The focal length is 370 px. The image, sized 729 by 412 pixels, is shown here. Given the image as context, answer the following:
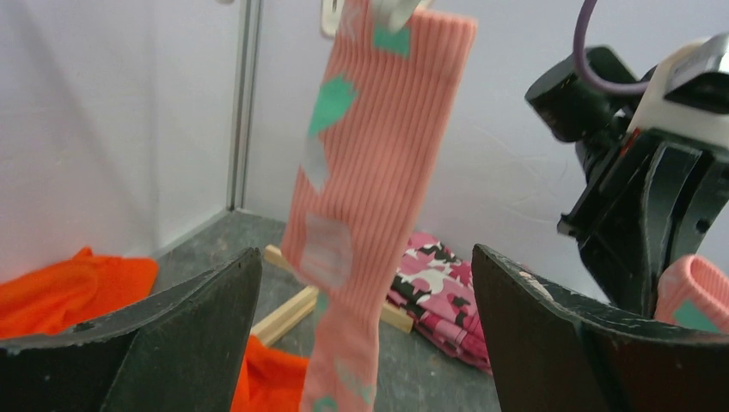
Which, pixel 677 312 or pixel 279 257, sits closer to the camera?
pixel 677 312

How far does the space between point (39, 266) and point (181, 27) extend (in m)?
0.36

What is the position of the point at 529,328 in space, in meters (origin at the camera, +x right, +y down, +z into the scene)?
(0.040, 0.030, 0.093)

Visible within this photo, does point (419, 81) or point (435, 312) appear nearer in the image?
point (419, 81)

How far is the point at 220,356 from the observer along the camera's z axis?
0.10 metres

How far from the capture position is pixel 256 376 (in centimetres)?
39.1

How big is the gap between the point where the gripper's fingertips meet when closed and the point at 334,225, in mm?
79

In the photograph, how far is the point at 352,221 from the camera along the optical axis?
0.22 metres

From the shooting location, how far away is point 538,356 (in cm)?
8.8

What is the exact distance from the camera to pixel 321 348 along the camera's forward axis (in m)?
0.27

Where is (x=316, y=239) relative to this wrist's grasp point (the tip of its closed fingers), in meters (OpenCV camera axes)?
(-0.033, 0.003, 0.093)

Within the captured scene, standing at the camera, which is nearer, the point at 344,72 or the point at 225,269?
the point at 225,269

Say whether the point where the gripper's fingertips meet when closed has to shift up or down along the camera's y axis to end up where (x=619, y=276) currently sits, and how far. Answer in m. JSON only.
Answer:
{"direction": "down", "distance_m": 0.029}

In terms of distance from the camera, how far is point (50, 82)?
378 millimetres

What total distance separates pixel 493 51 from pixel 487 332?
60.8 cm

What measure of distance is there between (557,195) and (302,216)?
0.59 m

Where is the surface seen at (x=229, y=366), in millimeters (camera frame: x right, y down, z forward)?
(-43, 48, 112)

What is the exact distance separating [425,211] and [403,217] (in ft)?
1.79

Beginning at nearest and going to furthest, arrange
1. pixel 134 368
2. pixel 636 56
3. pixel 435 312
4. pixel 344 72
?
pixel 134 368, pixel 344 72, pixel 435 312, pixel 636 56

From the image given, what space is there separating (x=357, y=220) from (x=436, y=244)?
53.4cm

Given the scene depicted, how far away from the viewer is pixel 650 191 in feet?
0.75

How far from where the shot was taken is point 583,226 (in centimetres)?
27.5

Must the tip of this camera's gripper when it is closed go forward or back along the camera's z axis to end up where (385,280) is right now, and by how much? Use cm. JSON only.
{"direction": "forward", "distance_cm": 7.3}

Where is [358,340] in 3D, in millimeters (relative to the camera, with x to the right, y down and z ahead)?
(-8, 88, 245)

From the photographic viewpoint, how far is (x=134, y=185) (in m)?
0.52

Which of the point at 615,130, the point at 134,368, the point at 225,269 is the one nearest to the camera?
the point at 134,368

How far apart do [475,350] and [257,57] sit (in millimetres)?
626
